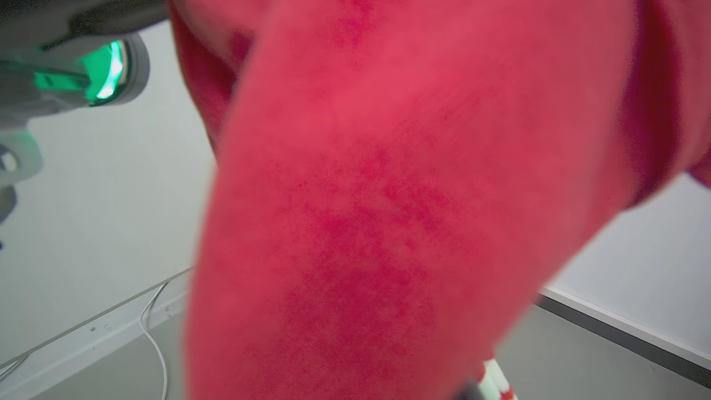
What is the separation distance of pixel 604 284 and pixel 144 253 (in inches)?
40.60

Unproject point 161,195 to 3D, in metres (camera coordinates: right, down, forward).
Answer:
(-0.431, -0.060, 0.600)

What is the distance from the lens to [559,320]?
615mm

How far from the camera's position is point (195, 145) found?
611mm

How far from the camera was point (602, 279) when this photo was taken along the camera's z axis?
56.4cm

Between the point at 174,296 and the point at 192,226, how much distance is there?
194 millimetres

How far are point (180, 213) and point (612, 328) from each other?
3.378 ft

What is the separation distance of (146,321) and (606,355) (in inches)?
40.71

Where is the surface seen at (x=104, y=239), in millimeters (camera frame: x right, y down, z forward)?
(-516, 37, 545)

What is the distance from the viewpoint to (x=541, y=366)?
535mm

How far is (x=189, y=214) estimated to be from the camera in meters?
0.655

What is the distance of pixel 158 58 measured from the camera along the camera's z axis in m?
0.522

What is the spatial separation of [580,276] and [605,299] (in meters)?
0.066

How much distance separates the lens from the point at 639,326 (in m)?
0.541

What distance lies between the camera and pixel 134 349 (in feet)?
1.970

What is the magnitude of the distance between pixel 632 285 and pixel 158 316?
42.36 inches

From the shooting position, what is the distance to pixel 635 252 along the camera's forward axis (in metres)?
0.502

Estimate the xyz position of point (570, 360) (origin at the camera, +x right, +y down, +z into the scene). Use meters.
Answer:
(0.445, 0.286, 0.535)
